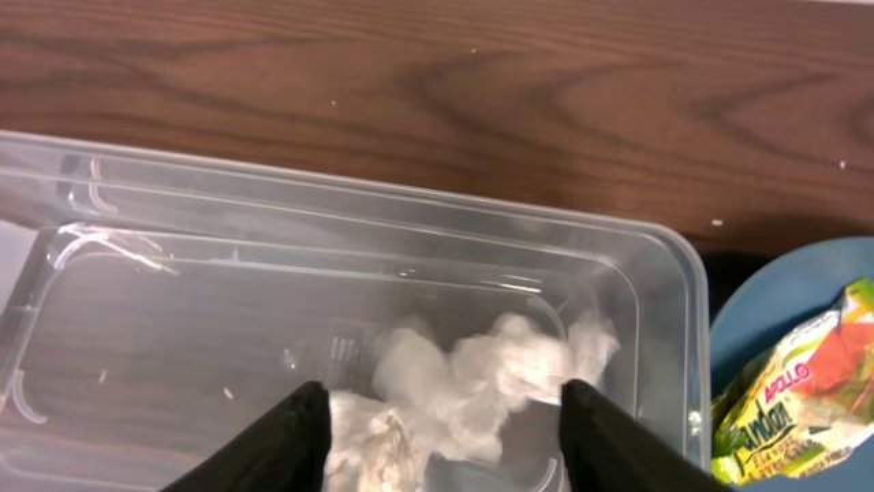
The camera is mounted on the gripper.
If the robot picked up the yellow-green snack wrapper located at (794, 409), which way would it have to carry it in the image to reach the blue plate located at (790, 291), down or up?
up

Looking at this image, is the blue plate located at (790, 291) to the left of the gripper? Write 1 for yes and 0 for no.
0

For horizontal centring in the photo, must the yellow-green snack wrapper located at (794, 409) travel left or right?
left

